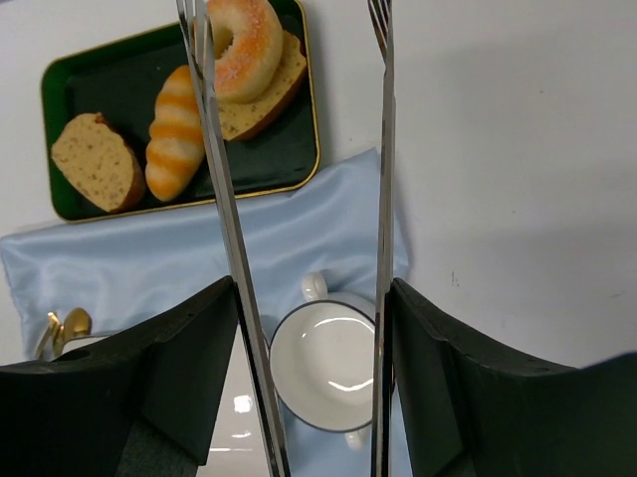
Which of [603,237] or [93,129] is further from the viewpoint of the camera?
[93,129]

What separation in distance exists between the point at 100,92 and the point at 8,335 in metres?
0.319

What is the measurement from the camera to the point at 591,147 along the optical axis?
0.302 metres

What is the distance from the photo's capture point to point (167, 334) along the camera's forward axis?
0.291ft

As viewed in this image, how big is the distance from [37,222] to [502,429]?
0.549m

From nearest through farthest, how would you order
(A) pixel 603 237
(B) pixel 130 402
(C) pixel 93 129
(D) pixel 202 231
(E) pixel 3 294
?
(B) pixel 130 402
(A) pixel 603 237
(D) pixel 202 231
(C) pixel 93 129
(E) pixel 3 294

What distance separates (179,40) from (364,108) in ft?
0.683

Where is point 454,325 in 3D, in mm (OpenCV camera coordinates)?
(31, 22, 95)

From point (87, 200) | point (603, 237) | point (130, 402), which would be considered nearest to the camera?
point (130, 402)

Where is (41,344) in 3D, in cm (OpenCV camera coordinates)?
(-33.6, 12.8, 45.3)

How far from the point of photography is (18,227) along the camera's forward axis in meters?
0.468

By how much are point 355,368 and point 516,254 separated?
165 millimetres

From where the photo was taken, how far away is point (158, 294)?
0.408 m

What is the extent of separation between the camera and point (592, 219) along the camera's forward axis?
0.994 ft

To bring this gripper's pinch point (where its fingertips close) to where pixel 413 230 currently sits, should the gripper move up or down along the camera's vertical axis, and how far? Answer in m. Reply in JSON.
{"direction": "up", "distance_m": 0.024}

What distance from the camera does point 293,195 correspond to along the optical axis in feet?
1.127

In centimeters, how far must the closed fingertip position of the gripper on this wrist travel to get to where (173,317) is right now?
5.9

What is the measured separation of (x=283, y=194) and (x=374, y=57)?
14.7 centimetres

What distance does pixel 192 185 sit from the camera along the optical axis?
39.8 centimetres

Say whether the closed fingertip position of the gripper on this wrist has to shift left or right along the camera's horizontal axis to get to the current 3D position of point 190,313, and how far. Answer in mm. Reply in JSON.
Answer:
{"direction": "left", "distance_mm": 30}

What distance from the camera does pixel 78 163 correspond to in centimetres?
40.9

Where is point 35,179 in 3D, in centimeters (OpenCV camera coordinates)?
(-34.7, -6.7, 45.9)

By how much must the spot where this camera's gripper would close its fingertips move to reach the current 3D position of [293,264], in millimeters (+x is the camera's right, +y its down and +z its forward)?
(-25, 8, 209)

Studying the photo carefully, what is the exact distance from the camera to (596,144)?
11.85 inches

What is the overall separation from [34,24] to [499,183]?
543 mm

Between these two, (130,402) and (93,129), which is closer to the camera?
(130,402)

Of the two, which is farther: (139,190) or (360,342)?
(139,190)
